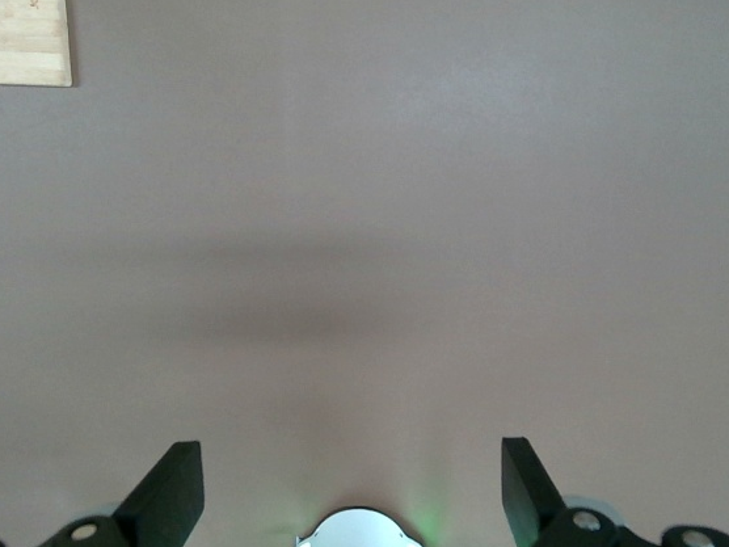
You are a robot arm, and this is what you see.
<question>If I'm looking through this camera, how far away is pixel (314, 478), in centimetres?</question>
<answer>Roughly 74.7 centimetres.</answer>
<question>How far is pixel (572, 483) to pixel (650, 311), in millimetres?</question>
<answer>Roughly 274 millimetres.</answer>
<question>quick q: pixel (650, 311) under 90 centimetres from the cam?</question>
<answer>Yep.</answer>
